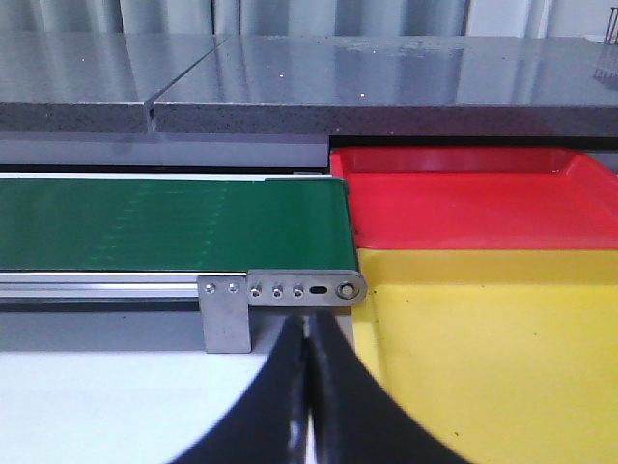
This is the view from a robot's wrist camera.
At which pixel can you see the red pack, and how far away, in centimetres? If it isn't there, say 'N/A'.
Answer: N/A
